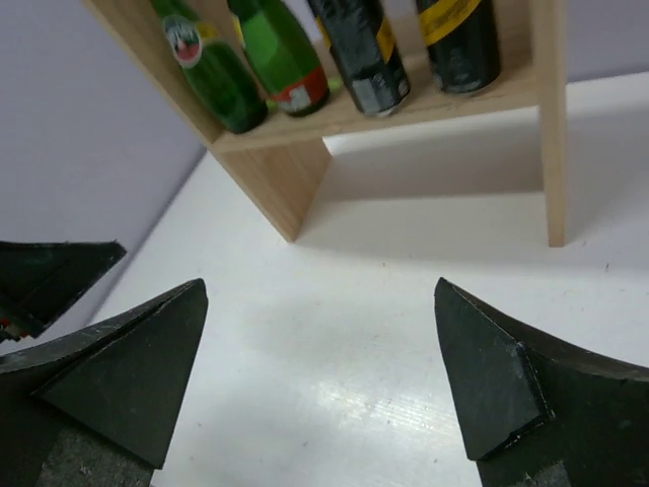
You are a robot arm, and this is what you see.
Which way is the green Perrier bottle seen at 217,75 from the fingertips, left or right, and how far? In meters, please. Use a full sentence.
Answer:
Laterally, the green Perrier bottle seen at 217,75 lies away from the gripper tips by 0.121 m left.
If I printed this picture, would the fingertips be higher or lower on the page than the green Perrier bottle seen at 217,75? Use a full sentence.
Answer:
In the picture, the fingertips appear lower than the green Perrier bottle seen at 217,75.
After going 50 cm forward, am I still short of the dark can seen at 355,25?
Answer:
no
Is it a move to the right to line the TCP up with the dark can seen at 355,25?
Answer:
yes
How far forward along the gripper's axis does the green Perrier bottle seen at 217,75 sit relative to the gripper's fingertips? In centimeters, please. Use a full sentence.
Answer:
The approach depth from the fingertips to the green Perrier bottle seen at 217,75 is about 32.7 cm.
